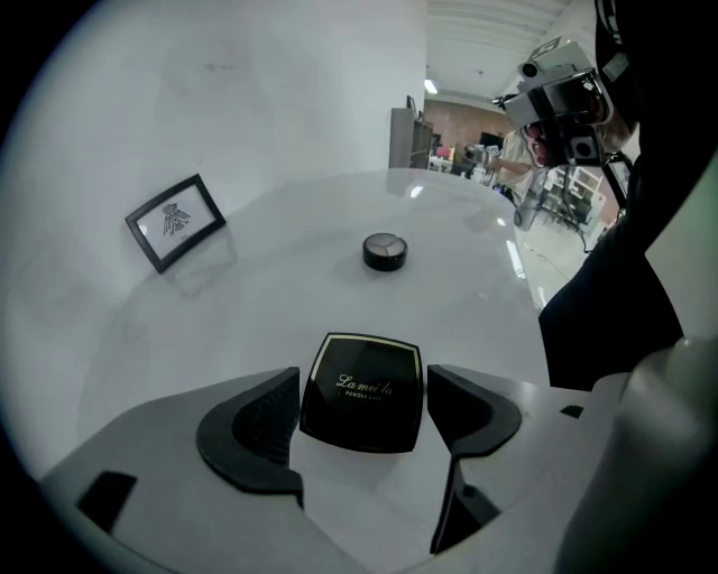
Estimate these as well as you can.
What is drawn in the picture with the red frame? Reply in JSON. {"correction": "The frame is black, not red.", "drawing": "a dark design on a white background"}
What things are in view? In view are a square powder case, a small round container, a framed picture, a white table, gripper jaws, and a room with equipment in the background.
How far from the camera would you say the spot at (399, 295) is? I'd estimate 6.2 inches.
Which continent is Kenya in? Kenya is in Africa.
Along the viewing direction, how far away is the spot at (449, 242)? Looks like 8.7 inches.
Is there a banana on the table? No, there is no banana on the table.
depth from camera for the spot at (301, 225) Looks like 9.7 inches.
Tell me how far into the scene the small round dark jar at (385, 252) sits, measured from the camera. It's 6.8 inches away.
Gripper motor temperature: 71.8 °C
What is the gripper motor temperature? 71.8 °C
